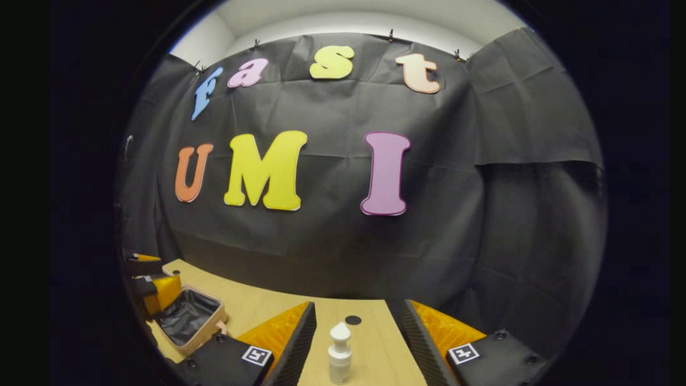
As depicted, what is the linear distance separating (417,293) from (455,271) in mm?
195

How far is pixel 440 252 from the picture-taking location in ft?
2.401

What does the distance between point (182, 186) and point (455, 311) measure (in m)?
1.408

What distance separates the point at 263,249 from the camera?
0.750 metres

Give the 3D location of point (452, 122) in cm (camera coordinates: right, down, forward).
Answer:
(45.1, -36.6, 78.6)

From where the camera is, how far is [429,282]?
2.373 feet

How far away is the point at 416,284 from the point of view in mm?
723

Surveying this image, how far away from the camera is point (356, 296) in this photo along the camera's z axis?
73.0 cm

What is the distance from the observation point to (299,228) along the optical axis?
0.732m

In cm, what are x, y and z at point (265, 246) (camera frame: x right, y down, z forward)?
(-30.1, 21.9, 75.1)

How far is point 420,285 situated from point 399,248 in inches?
8.10

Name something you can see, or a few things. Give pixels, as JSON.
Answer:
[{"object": "bottle", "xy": [340, 354]}]

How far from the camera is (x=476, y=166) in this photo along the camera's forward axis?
0.778 meters

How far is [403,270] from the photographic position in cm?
73.0

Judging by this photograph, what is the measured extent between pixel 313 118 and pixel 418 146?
1.332ft
